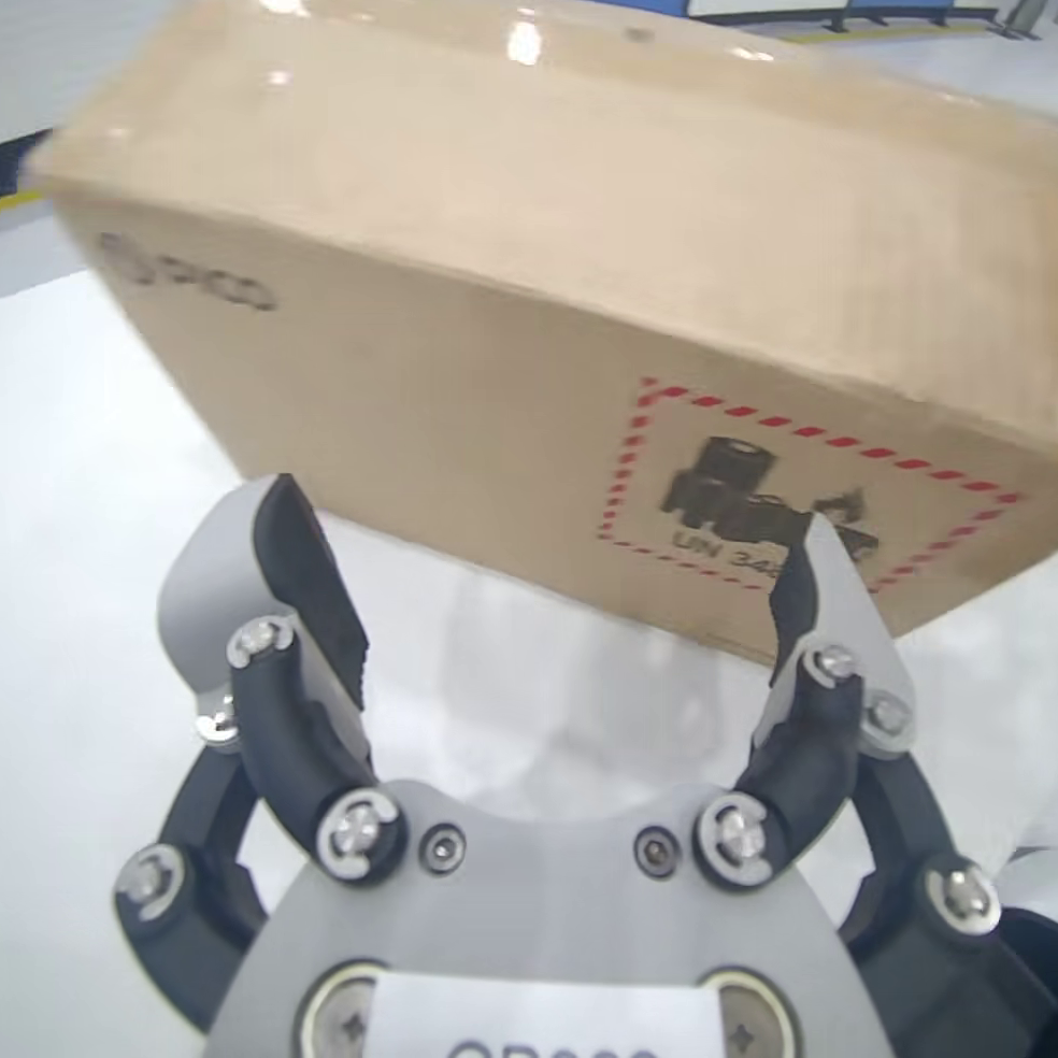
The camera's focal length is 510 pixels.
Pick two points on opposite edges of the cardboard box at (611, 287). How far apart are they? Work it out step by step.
True size: about 21.6 cm
Opposite edges: (523, 577), (693, 23)
Apparent size = sqrt((693 - 523)^2 + (577 - 23)^2) = 579 px
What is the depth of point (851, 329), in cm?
11.8
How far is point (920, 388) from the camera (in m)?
0.112
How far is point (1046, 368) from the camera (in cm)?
11.5
